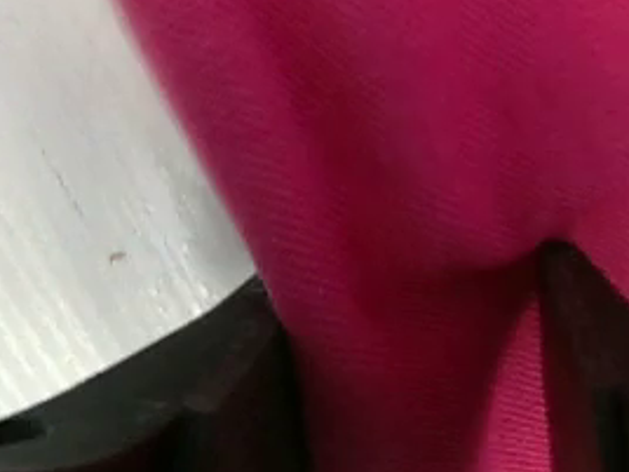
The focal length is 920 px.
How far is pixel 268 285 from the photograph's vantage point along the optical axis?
0.407ft

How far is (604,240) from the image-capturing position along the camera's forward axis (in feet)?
0.447

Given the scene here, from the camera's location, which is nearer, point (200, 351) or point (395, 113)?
point (200, 351)

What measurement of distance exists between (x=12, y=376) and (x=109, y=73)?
0.058m

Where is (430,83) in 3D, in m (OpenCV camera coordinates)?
(0.015, -0.020, 0.121)

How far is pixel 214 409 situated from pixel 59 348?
0.282ft

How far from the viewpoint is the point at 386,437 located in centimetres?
13.8

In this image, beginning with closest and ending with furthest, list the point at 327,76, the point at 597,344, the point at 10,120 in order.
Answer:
the point at 597,344, the point at 327,76, the point at 10,120

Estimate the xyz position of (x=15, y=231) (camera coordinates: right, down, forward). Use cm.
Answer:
(-4.7, -0.1, 15.4)

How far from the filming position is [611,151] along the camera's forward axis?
0.424 feet

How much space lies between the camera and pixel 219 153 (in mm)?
125

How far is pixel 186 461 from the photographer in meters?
0.078

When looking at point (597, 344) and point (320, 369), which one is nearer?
point (597, 344)

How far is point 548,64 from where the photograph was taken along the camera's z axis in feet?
0.405

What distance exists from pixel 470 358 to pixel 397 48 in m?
0.050

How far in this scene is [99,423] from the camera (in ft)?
0.266

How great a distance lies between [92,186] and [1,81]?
0.067 feet

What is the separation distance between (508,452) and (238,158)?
65 millimetres

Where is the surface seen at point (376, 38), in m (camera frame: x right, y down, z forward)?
(0.008, -0.025, 0.117)

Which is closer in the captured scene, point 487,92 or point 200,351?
point 200,351

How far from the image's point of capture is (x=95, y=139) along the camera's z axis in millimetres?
147

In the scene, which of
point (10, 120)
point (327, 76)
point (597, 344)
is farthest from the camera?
point (10, 120)

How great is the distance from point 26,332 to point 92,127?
39mm
